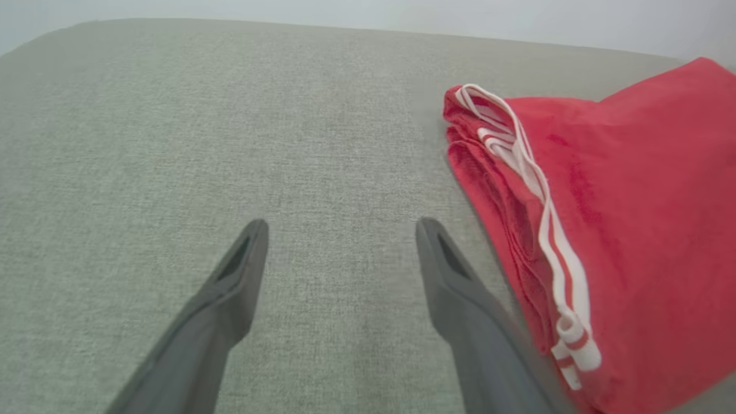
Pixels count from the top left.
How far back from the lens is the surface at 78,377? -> 0.128 m.
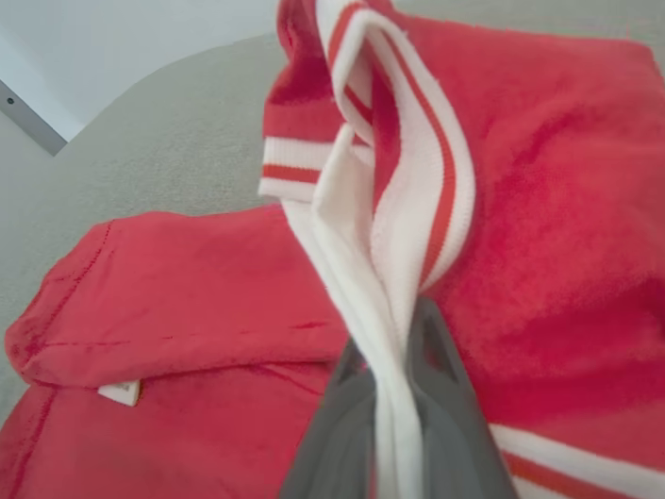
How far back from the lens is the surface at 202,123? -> 0.365 m.
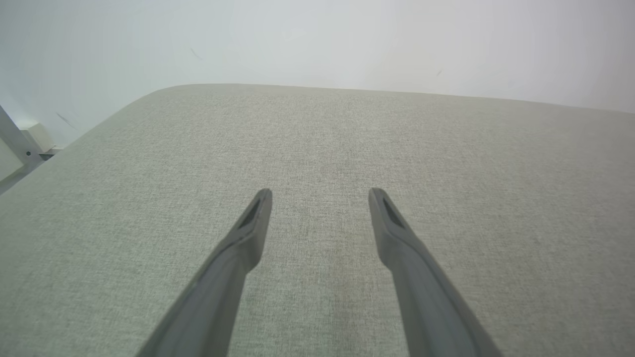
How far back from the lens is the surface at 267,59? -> 0.568 m.
